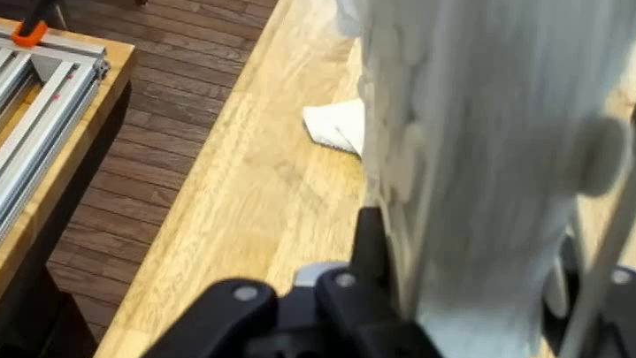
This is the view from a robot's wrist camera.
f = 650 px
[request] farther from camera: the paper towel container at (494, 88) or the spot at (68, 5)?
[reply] spot at (68, 5)
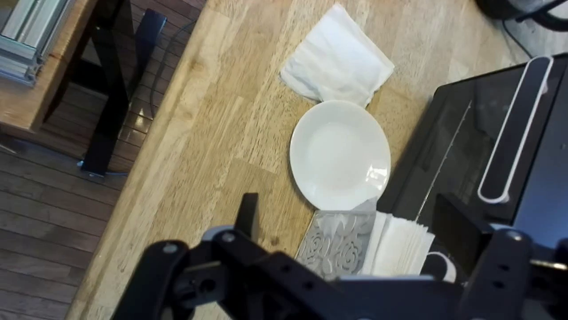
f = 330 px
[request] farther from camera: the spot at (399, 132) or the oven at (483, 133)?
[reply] spot at (399, 132)
